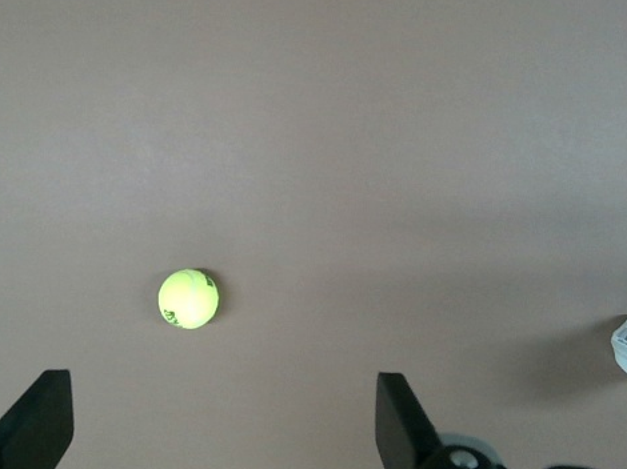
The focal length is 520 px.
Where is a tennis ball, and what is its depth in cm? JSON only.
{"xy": [188, 297], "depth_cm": 57.3}
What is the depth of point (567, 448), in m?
0.60
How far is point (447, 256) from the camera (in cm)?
60.6
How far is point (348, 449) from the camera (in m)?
0.63
